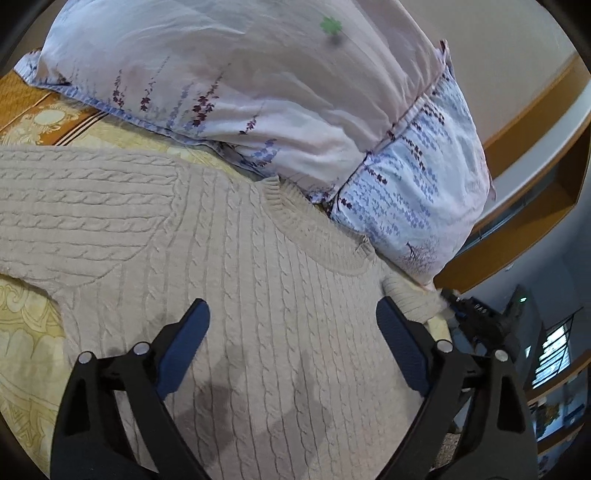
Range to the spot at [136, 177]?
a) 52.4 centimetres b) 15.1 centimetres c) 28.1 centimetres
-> b) 15.1 centimetres
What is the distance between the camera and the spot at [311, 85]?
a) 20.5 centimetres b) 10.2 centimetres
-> a) 20.5 centimetres
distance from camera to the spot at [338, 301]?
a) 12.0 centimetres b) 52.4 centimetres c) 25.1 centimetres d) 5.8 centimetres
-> c) 25.1 centimetres
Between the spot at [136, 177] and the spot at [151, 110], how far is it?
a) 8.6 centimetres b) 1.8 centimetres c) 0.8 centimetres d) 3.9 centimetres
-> a) 8.6 centimetres
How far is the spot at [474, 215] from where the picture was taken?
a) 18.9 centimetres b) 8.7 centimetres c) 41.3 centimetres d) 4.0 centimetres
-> c) 41.3 centimetres
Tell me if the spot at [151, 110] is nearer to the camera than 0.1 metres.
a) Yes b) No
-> b) No
